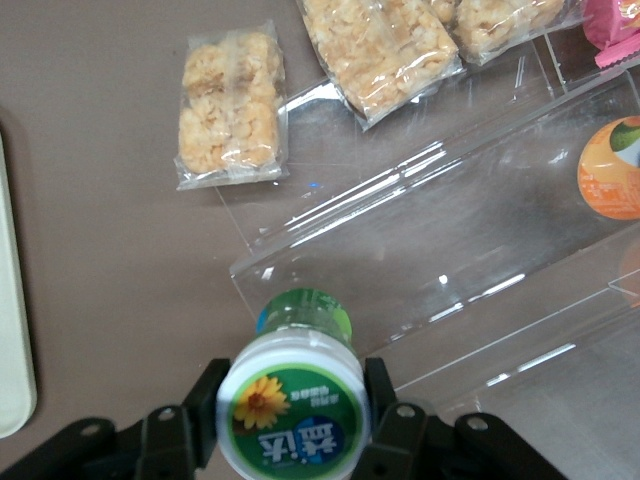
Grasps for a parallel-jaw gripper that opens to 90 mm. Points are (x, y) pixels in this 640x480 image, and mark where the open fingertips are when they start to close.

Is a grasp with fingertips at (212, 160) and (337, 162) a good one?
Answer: No

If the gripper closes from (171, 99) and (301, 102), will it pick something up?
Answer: Yes

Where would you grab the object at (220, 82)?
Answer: [[172, 107], [302, 97]]

